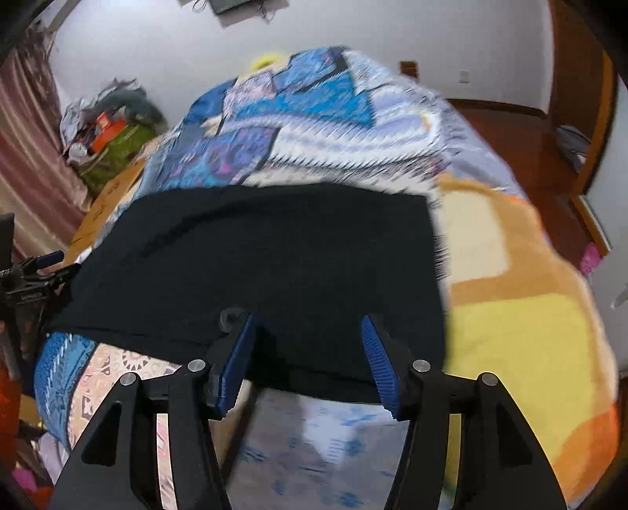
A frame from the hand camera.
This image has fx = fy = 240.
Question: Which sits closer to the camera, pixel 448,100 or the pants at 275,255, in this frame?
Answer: The pants at 275,255

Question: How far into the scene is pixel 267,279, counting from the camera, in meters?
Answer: 0.172 metres

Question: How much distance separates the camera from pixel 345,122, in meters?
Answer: 0.356 metres

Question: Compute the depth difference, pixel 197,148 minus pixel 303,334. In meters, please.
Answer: 0.224 metres

